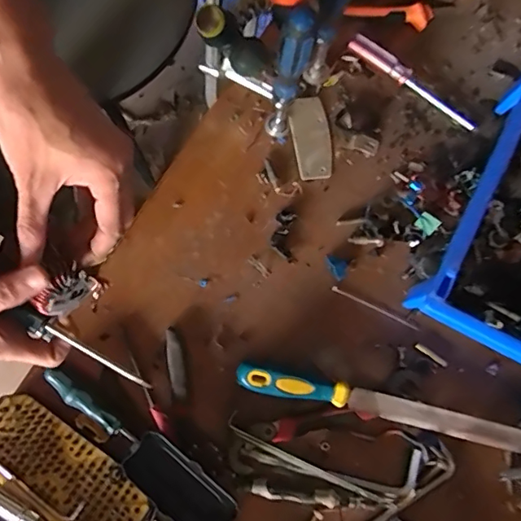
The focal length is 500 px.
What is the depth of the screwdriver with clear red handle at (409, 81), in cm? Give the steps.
Edge pixels: (349, 40), (476, 125)
True size ≈ 17.5 cm
Size in the image = √((476 - 349)² + (125 - 40)²) = 153 px
Distance from the camera = focal length · true size / size in the image = 500 · 17.5 / 153 = 57.2 cm
